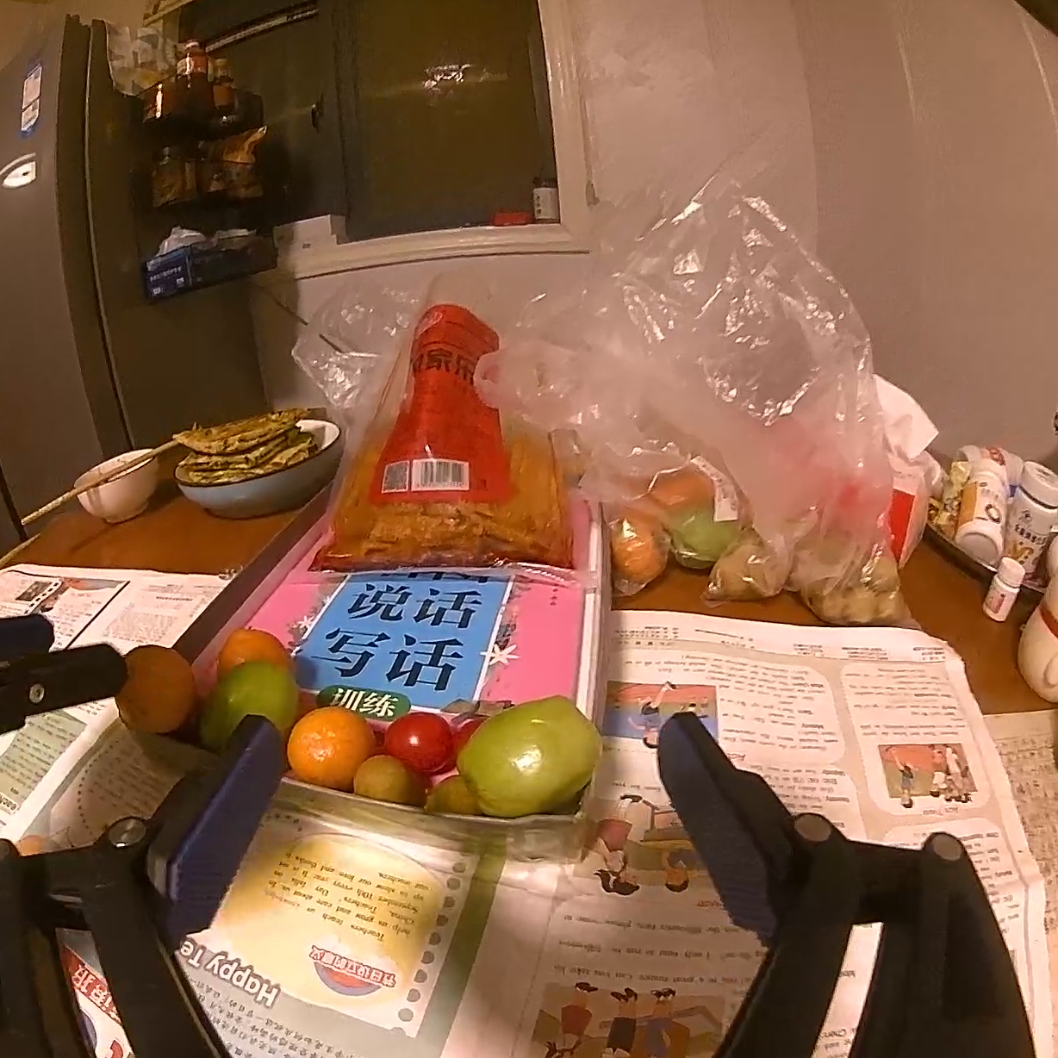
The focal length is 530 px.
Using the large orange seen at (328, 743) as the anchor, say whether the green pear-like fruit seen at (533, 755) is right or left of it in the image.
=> right
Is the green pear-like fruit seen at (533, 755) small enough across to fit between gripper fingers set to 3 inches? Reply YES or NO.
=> YES
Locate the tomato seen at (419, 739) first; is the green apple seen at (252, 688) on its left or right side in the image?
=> left
